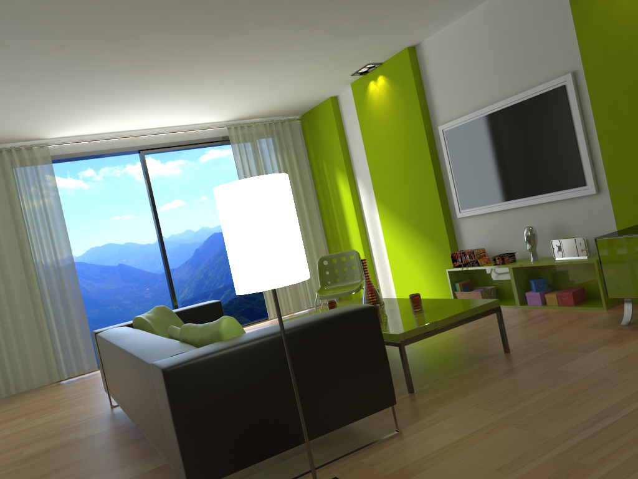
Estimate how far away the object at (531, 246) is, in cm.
465.5
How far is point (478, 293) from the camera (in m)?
5.24
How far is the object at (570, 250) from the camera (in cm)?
431.2
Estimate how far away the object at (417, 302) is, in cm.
367.5
